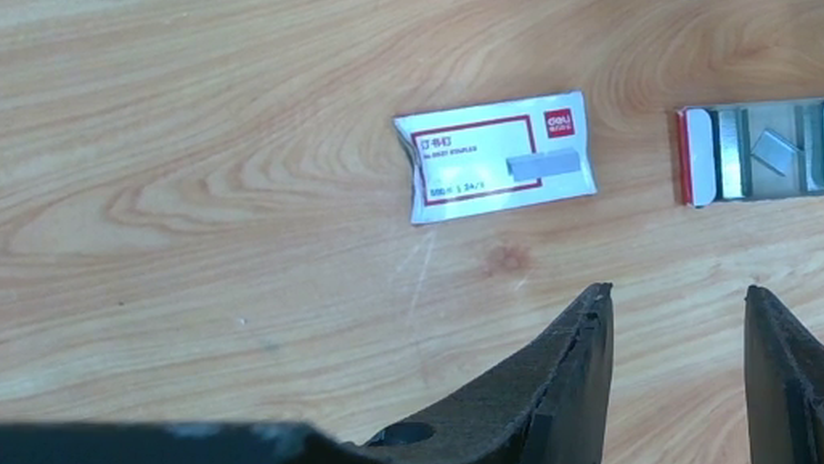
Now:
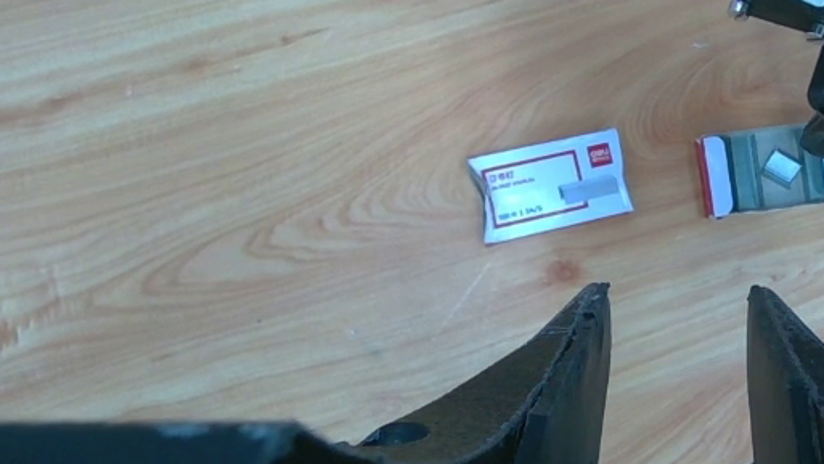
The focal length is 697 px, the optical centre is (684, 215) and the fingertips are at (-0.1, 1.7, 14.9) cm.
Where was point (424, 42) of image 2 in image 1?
out of view
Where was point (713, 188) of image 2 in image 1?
[694, 171]
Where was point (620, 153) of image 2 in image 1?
[585, 122]
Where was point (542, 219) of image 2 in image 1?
[484, 197]
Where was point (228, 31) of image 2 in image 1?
out of view
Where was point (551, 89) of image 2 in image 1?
[504, 36]
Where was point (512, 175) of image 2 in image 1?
[449, 142]
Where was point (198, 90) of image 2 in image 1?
[37, 5]
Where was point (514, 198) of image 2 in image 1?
[451, 170]
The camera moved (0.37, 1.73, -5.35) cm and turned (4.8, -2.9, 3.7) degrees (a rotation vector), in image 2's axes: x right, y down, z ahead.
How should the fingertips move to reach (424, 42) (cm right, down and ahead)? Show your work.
Same point in image 1: out of view, so can't triangulate
Depth by eye ≈ 31.3 cm
Right of the camera = (x − centre x) × depth / focal length = (424 − 684) × 31.3 / 697 = -11.7 cm
Down from the camera = (y − centre y) × depth / focal length = (42 − 215) × 31.3 / 697 = -7.8 cm
Offset = (right, down, depth) − fingertips = (-11.7, -7.8, 31.3) − (-0.1, 1.7, 14.9) = (-11.6, -9.5, 16.4) cm
If I closed now, would that point be between the fingertips? no
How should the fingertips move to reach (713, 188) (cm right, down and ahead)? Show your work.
Same point in image 1: (694, 171)
Lens distortion: small
Without the rotation = (694, 171) rotated by (-4.8, 2.9, -3.7) degrees = (728, 228)
Disparity in y = 228 − 188 = 40 px
Pixels from centre = 228 − 215 = 13 px
Depth = (focal length × move down − pixels from centre × move ahead) / disparity = (697 × 1.73 − 13 × (-5.35)) / 40 = (1205.81 − (-69.55)) / 40 = 1275.36 / 40 = 31.9 cm
Right of the camera = (x − centre x) × depth / focal length = (713 − 684) × 31.9 / 697 = 1.3 cm
Down from the camera = (y − centre y) × depth / focal length = (188 − 215) × 31.9 / 697 = -1.2 cm
Offset = (right, down, depth) − fingertips = (1.3, -1.2, 31.9) − (-0.1, 1.7, 14.9) = (1.4, -2.9, 17.0) cm
If I closed now, would that point be between the fingertips? no
